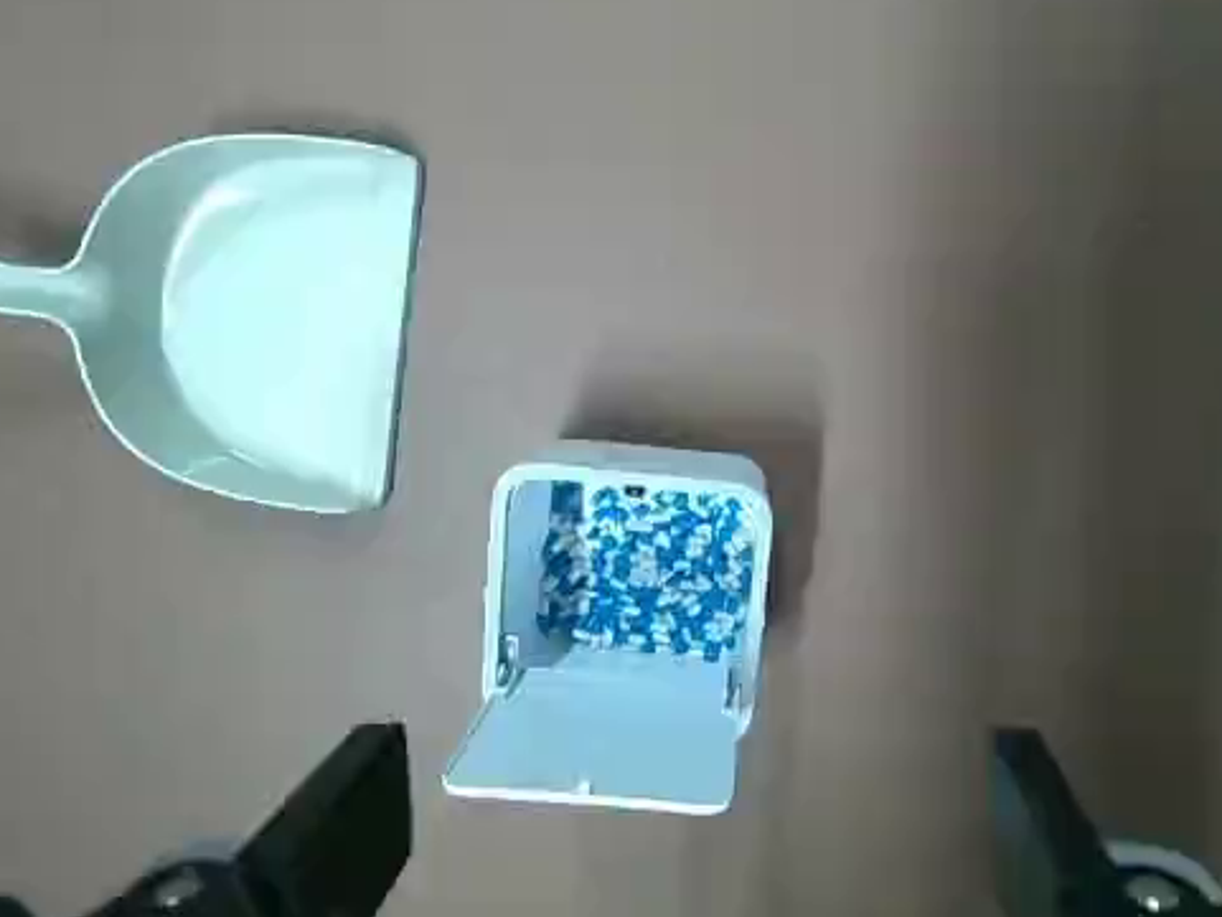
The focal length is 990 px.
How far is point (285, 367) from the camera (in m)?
0.631
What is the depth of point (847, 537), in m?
0.647
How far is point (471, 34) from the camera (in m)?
0.605
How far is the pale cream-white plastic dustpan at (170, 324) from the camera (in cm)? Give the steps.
Physical size ≈ 20.3 cm
Opposite edges: (156, 464), (189, 141)
Apparent size = √((189 − 156)² + (464 − 141)²) = 325 px
Depth = focal length × physical size ÷ apparent size = 990 × 20.3 ÷ 325 = 61.8 cm
